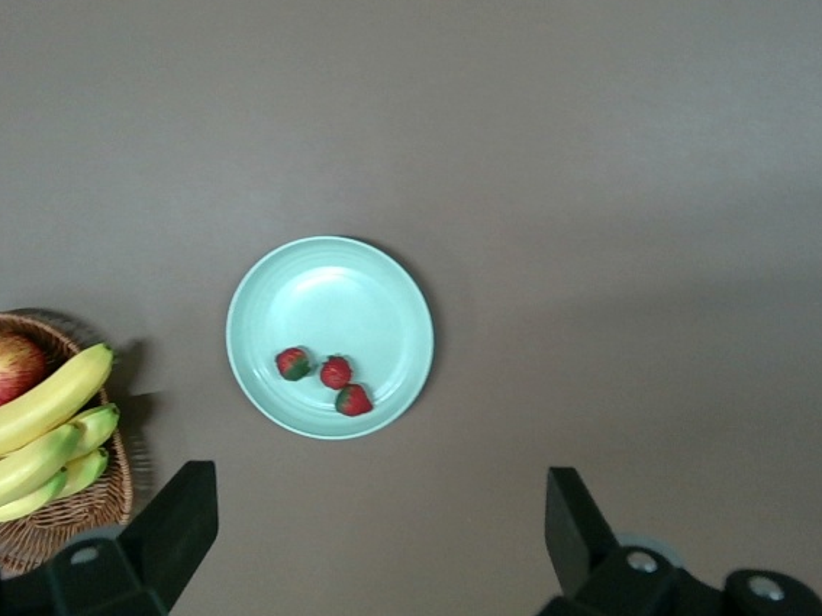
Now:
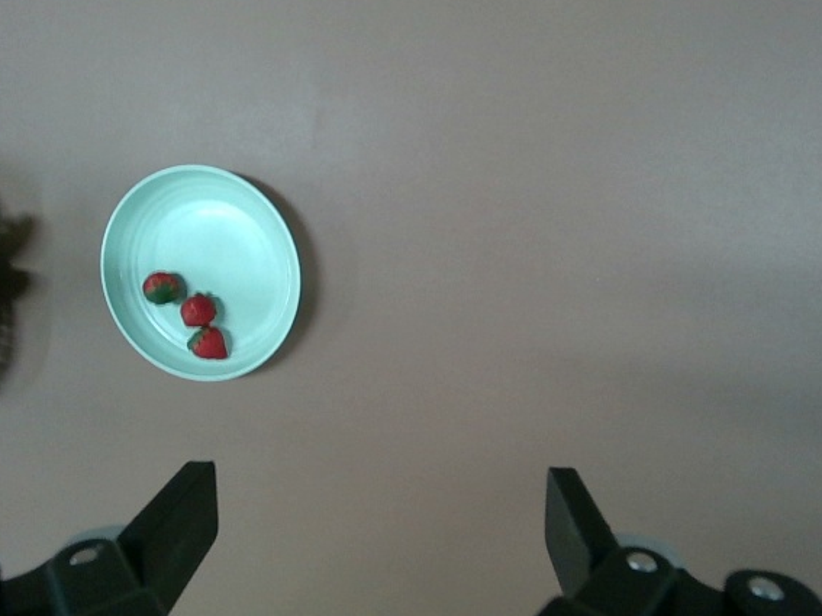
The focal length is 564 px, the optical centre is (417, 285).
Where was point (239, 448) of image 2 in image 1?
[407, 490]
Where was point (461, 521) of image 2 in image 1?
[634, 482]
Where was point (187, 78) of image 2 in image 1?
[261, 165]
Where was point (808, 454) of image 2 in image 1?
out of view
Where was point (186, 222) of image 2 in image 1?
[296, 296]
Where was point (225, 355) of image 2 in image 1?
[371, 407]
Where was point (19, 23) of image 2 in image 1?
[84, 166]
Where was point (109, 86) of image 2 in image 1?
[186, 195]
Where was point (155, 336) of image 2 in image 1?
[299, 412]
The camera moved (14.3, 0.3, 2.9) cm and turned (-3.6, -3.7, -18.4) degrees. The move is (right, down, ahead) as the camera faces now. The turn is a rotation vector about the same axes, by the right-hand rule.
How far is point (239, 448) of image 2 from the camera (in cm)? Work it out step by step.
In image 1: (407, 490)
Lens distortion: small
Without the rotation = (407, 490) rotated by (3.6, 3.7, 18.4) degrees = (385, 443)
Shift in x = 385 − 239 = 146 px
Pixels from centre = 385 − 417 = -32 px
Depth = (focal length × move right − pixels from centre × move ahead) / shift = (564 × 14.3 − (-32) × 2.9) / 146 = (8065.2 − (-92.8)) / 146 = 8158 / 146 = 55.9 cm
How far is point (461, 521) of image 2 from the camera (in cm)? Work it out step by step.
In image 1: (634, 482)
Lens distortion: small
Without the rotation = (634, 482) rotated by (3.6, 3.7, 18.4) degrees = (602, 511)
Shift in x = 602 − 461 = 141 px
Pixels from centre = 602 − 417 = 185 px
Depth = (focal length × move right − pixels from centre × move ahead) / shift = (564 × 14.3 − 185 × 2.9) / 141 = (8065.2 − 536.5) / 141 = 7528.7 / 141 = 53.4 cm
